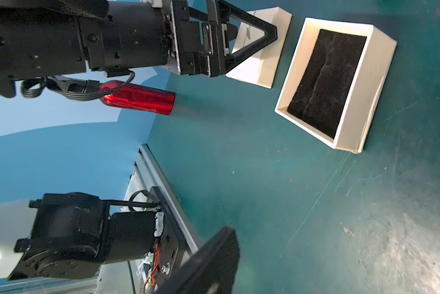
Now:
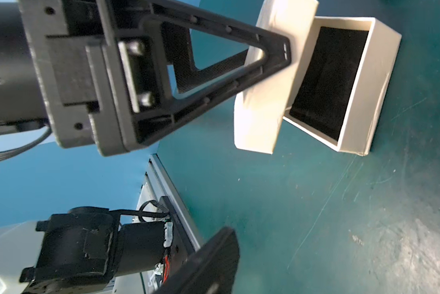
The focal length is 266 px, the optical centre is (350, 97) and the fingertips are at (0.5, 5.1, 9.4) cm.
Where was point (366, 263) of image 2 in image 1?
[356, 253]
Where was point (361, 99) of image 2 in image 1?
[357, 100]
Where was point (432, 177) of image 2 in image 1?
[420, 175]
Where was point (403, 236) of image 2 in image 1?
[391, 228]
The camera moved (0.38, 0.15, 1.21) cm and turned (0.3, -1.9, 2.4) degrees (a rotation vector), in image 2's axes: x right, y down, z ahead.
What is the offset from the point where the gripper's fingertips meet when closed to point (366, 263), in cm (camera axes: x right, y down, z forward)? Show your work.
Match in image 1: (356, 253)
Lens distortion: small
Without the rotation = (356, 253) rotated by (-0.3, 1.9, -2.4) degrees = (371, 255)
Parallax in y = 255 - 263 = -8 px, too small to triangulate
Depth: about 17.6 cm
Right of the camera: about 1.1 cm
Down from the camera: about 10.2 cm
From the fingertips = (right, down, depth) - fingertips = (1.1, 10.2, 17.6) - (0.5, 5.1, 9.4) = (0.6, 5.1, 8.2) cm
Would closing now pinch that exact spot? no
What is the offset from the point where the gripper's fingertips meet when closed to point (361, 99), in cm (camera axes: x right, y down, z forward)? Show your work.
Match in image 1: (357, 100)
Lens distortion: small
Without the rotation = (357, 100) rotated by (-0.3, 1.9, -2.4) degrees = (366, 101)
Parallax in x = 366 - 361 = 5 px, too small to triangulate
Depth: about 17.9 cm
Right of the camera = (x - centre x) * depth / focal length = (361 - 350) * 17.9 / 266 = 0.7 cm
Down from the camera = (y - centre y) * depth / focal length = (99 - 97) * 17.9 / 266 = 0.1 cm
From the fingertips = (right, down, depth) - fingertips = (0.7, 0.1, 17.9) - (0.5, 5.1, 9.4) = (0.2, -5.0, 8.5) cm
Would closing now pinch that exact spot? no
